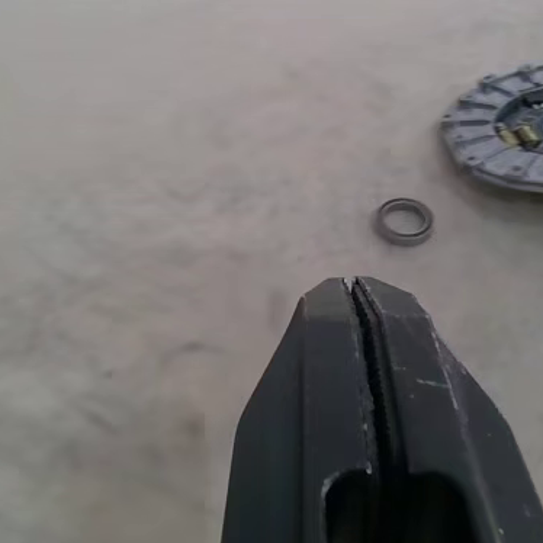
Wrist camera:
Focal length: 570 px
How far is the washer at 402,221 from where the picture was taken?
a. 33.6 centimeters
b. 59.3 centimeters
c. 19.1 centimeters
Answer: c
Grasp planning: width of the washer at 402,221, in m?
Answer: 0.019 meters
